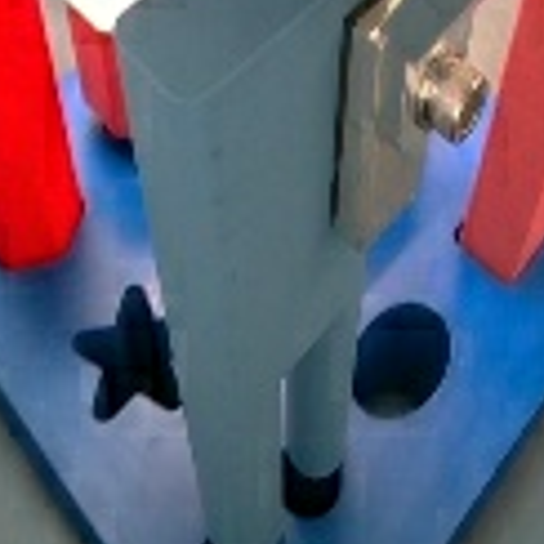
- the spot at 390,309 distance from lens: 269 millimeters
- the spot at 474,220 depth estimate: 272 millimeters
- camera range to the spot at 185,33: 117 millimeters
